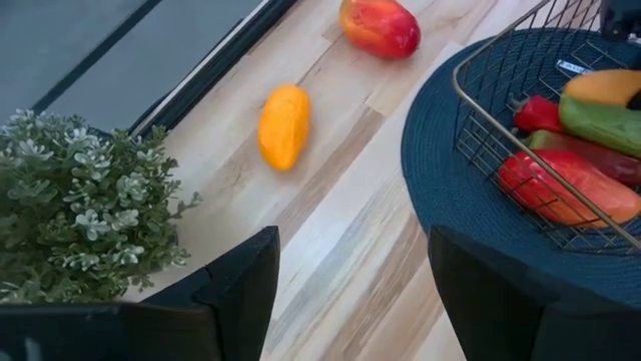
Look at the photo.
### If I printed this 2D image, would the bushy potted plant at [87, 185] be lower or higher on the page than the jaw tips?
higher

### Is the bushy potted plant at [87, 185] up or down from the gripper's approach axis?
down

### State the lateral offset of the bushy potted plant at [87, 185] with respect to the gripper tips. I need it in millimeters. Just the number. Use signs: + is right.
-176

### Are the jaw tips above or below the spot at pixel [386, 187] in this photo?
below

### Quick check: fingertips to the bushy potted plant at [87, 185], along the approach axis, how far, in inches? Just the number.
4.5

